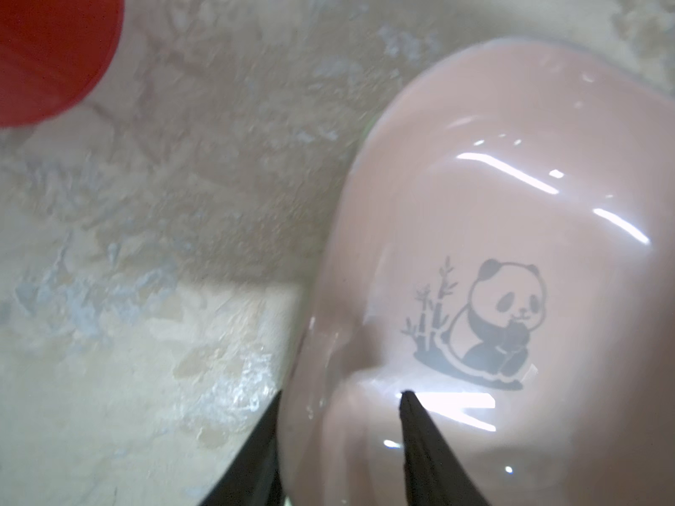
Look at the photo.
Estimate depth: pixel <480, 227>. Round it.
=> 13 centimetres
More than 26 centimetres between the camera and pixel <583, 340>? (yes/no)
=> no
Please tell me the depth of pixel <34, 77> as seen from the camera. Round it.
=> 11 centimetres
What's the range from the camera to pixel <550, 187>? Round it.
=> 13 centimetres
